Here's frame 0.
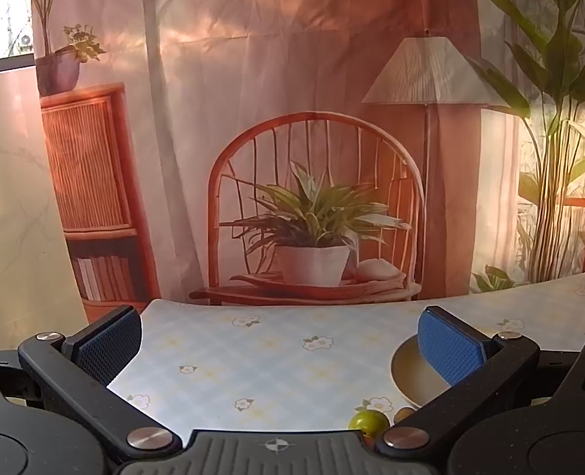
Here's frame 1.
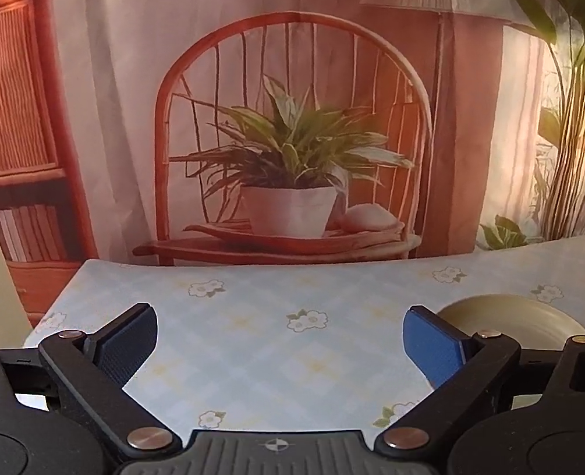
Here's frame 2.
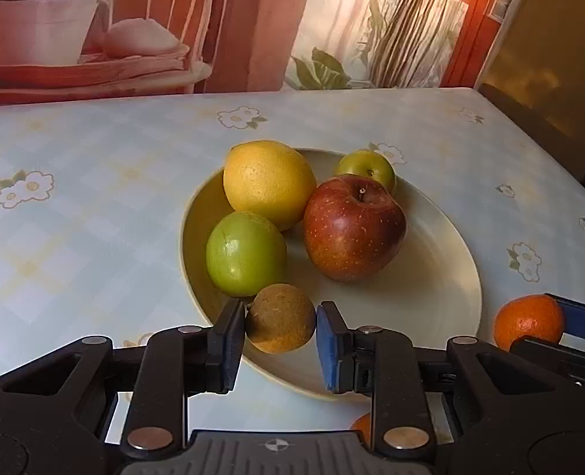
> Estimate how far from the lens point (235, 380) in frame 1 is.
approximately 40.6 cm
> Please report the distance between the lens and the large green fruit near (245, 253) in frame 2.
approximately 22.6 cm
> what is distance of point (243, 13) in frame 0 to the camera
approximately 66.8 cm
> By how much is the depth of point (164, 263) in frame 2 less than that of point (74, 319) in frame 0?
81.7 cm
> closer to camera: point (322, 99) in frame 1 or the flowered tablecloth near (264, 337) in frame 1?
the flowered tablecloth near (264, 337) in frame 1
